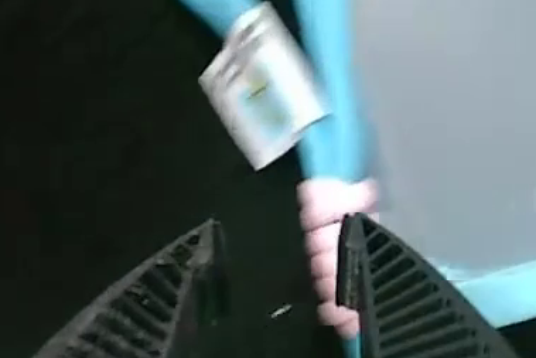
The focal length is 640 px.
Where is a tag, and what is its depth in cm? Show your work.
Position in the image: (265, 88)
Endpoints: (229, 37), (298, 141)
Apparent size = √((298 − 229)² + (141 − 37)²) = 125 px
Real size ≈ 3.1 cm
Distance = focal length × real size ÷ apparent size = 640 × 3.1 ÷ 125 = 15.9 cm
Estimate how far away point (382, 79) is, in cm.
16.6
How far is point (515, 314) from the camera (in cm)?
14.4
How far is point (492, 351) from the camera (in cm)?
9.4
